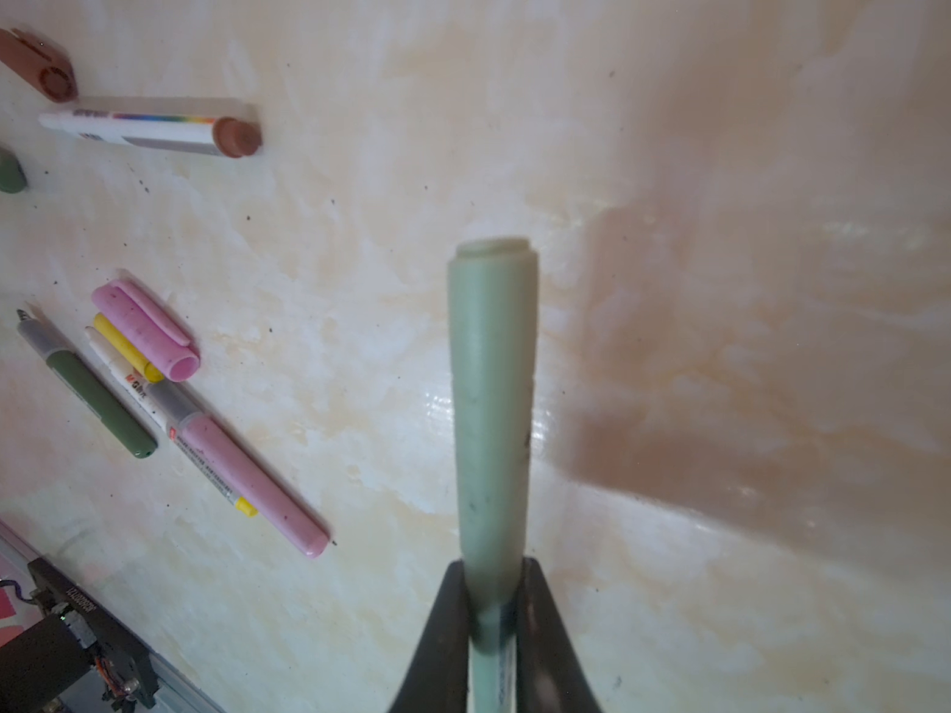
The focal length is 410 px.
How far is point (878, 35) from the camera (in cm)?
6.4
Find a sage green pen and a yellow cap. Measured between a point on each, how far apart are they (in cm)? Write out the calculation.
Sage green pen: pixel (72, 371), depth: about 22.6 cm
Yellow cap: pixel (121, 343), depth: about 18.5 cm
Offset in the image plane: about 6.6 cm
Depth offset = 22.6 - 18.5 = 4.1 cm
Straight-line distance = sqrt(offset in the image plane^2 + depth offset^2) = sqrt(6.6^2 + 4.1^2) = 7.8 cm
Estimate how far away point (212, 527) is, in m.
0.222
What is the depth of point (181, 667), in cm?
31.8
